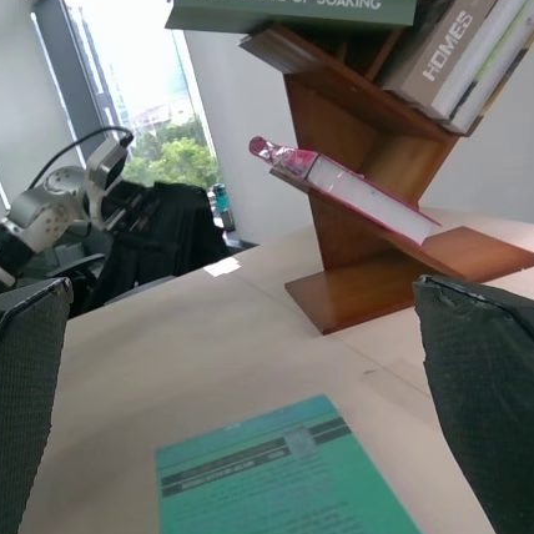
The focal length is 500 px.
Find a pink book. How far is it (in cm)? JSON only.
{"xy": [307, 167], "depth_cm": 44.5}
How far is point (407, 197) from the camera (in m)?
0.571
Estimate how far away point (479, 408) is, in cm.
7.7
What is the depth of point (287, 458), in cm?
38.8
